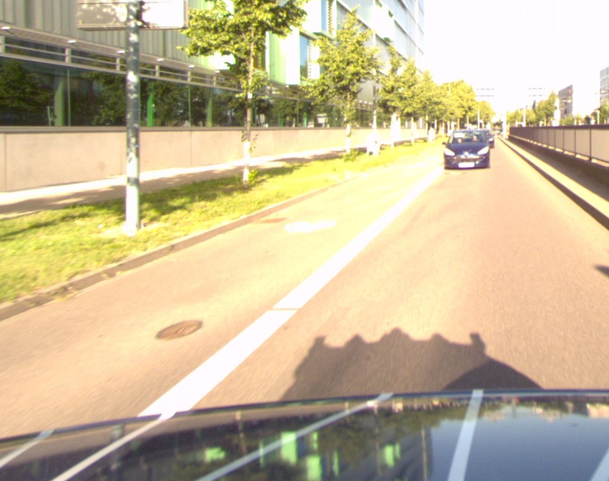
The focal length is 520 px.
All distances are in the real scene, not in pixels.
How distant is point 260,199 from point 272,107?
26148 millimetres

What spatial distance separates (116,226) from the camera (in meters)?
10.8

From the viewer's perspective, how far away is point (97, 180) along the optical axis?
56.8ft

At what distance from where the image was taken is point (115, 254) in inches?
330

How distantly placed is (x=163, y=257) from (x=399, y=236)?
322 cm

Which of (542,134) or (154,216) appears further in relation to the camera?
(542,134)

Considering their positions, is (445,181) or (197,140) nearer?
(445,181)

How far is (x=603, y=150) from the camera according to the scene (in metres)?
10.6

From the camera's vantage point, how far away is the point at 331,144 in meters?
37.2

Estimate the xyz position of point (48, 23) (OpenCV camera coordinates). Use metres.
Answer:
(-6.22, -5.65, 15.16)

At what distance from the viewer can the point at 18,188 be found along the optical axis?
49.5 feet

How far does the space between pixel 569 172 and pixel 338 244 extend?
996cm

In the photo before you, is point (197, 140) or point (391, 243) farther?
point (197, 140)

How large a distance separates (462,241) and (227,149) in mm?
17697

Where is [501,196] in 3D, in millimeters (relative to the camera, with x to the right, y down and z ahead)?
(4559, -911, 11538)

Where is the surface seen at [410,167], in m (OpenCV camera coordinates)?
(4.45, -3.01, 21.99)

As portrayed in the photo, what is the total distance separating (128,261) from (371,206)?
17.4ft

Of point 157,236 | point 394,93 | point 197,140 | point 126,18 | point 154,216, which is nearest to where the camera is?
point 126,18

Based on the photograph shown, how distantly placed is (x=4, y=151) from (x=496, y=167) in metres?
14.7

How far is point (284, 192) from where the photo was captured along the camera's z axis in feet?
46.1

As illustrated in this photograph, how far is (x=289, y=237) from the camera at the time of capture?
29.7 feet

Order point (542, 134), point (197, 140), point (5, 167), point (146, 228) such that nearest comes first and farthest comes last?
1. point (146, 228)
2. point (5, 167)
3. point (197, 140)
4. point (542, 134)

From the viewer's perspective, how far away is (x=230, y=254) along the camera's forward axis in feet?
27.2
